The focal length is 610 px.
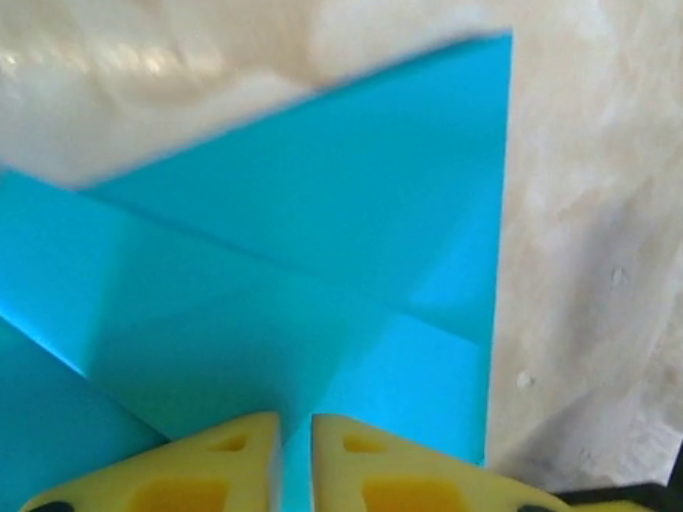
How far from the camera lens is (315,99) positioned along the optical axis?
0.262 ft

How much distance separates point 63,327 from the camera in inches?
2.49

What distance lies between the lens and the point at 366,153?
8.9 centimetres

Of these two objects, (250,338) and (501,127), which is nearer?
(250,338)

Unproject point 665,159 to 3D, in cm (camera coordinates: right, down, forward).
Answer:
(9.6, -2.9, 18.6)

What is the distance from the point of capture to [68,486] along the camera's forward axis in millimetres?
68

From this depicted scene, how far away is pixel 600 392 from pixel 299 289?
162 mm

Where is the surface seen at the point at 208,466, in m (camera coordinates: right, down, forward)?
(-0.016, 0.025, 0.073)

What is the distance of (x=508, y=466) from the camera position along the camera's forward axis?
0.572ft

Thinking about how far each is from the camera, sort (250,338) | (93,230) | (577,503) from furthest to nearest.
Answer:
(577,503)
(250,338)
(93,230)

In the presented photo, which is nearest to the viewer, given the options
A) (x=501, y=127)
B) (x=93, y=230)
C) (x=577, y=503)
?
(x=93, y=230)

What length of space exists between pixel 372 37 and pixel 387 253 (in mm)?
35

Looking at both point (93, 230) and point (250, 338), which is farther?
point (250, 338)

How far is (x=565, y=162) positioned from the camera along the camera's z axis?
0.14 meters

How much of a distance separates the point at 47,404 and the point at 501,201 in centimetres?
8.8

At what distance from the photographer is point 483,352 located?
0.14 m

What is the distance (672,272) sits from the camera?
232 mm

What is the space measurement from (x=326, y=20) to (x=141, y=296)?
0.04 m

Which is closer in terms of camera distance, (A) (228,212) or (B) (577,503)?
(A) (228,212)

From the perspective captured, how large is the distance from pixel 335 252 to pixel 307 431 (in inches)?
1.19

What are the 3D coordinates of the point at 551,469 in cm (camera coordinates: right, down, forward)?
(6.6, 6.8, 20.3)

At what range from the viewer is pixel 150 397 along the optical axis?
7.5 centimetres
